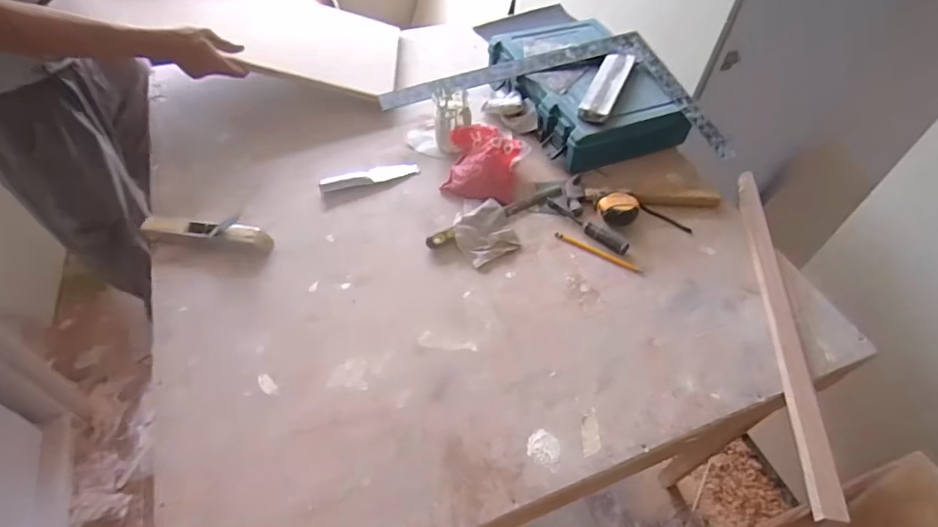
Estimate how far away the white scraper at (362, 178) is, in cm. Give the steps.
Opposite edges: (318, 186), (418, 167)
True span ~ 20.1 cm
Span in pixels = sqrt((418 - 318)**2 + (186 - 167)**2) = 102 px
Focal length ~ 500 px
Depth = focal length * true span / span in pixels = 500 * 20.1 / 102 = 98.5 cm
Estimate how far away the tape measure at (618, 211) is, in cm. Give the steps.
Opposite edges: (596, 209), (640, 209)
True span ~ 8.2 cm
Span in pixels = 640 - 596 = 44 px
Depth = focal length * true span / span in pixels = 500 * 8.2 / 44 = 93.2 cm
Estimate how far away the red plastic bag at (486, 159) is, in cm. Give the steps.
Opposite edges: (489, 124), (474, 199)
True span ~ 14.7 cm
Span in pixels = sqrt((489 - 474)**2 + (199 - 124)**2) = 76 px
Depth = focal length * true span / span in pixels = 500 * 14.7 / 76 = 96.7 cm
